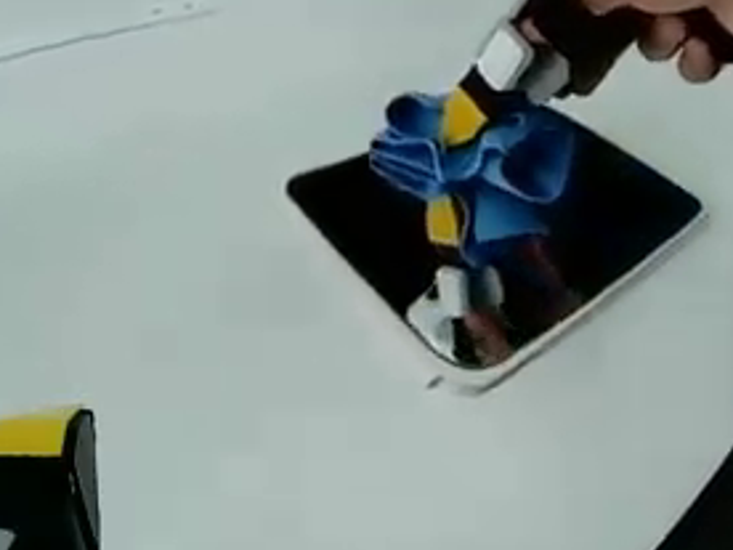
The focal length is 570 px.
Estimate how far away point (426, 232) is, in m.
0.304
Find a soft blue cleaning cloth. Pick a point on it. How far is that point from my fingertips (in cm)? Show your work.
Where the fingertips would meet: pixel (400, 414), depth ≈ 12.4 cm
Soft blue cleaning cloth: pixel (505, 176), depth ≈ 29.7 cm
Forward = object depth - fingertip depth = 29.7 - 12.4 = 17.3 cm
Right of the fingertips ≈ 5.3 cm
Down from the fingertips ≈ -6.1 cm
Total distance = sqrt(forward^2 + right^2 + down^2) = sqrt(17.3^2 + 5.3^2 + (-6.1)^2) = 19.1 cm
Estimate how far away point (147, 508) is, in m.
0.165
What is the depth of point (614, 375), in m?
0.241
